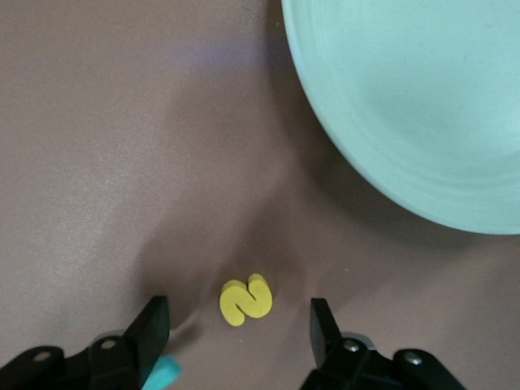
### Horizontal and vertical move so the jaws point at the blue plate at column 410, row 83?
78 millimeters to the right / 113 millimeters up

### I'd like the distance from the camera to the blue plate.
around 141 millimeters

